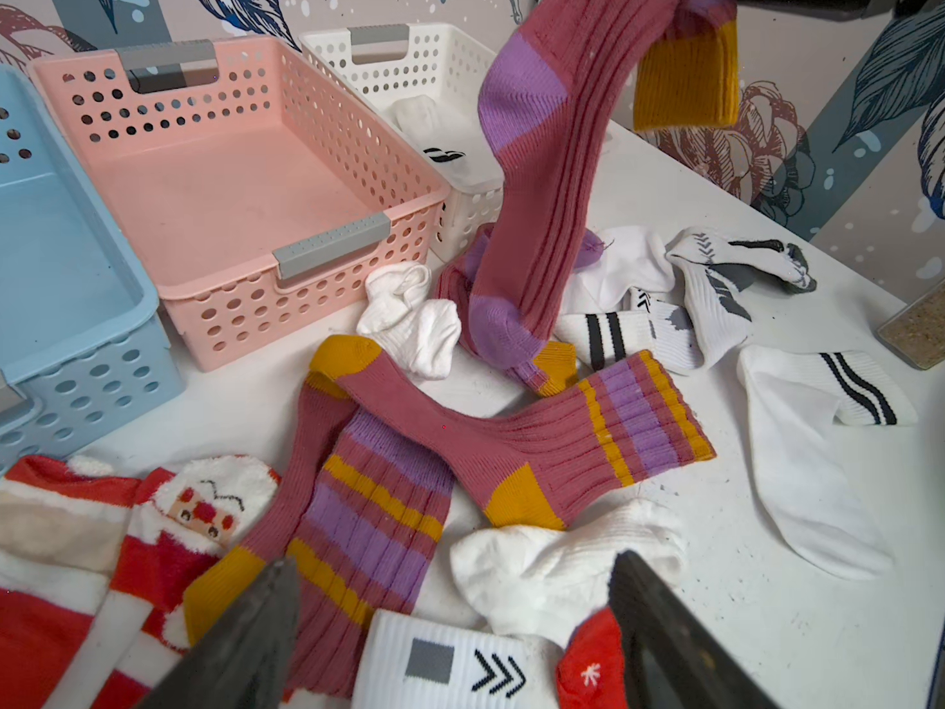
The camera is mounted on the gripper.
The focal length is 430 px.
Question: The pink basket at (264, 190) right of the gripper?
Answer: no

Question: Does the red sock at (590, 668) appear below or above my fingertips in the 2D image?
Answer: below

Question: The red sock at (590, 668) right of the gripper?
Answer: yes

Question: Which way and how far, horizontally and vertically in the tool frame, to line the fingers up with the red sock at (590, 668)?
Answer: 7.2 cm to the right, then 15.6 cm down

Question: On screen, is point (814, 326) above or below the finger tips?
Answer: above

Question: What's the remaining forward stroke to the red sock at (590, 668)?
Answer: ~6.0 cm

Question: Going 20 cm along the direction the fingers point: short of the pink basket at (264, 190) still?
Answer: yes

